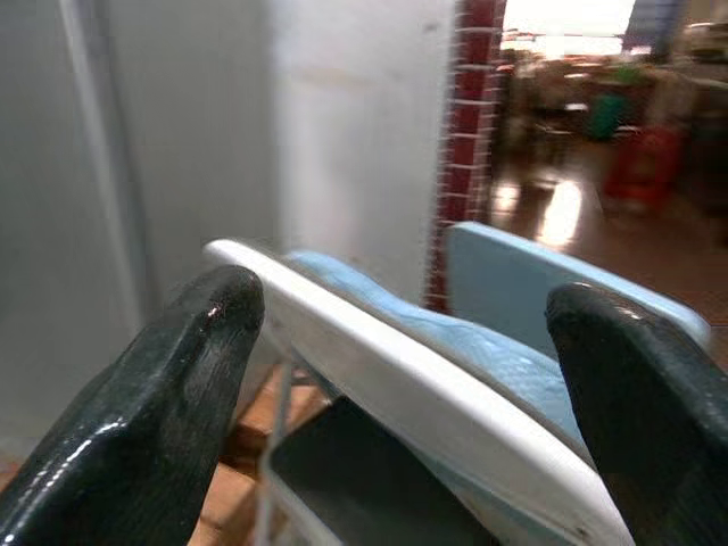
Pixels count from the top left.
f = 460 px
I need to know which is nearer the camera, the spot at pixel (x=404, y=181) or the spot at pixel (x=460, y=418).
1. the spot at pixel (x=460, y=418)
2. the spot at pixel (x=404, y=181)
1.
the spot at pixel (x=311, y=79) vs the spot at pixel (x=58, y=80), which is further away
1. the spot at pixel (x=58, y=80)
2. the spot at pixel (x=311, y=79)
2.
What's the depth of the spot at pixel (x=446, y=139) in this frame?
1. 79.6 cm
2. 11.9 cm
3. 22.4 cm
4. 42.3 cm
1.
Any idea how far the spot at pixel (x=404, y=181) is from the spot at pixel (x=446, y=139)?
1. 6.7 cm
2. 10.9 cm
2.
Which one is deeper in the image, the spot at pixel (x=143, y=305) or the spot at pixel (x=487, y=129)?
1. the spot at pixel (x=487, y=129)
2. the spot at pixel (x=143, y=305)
1.
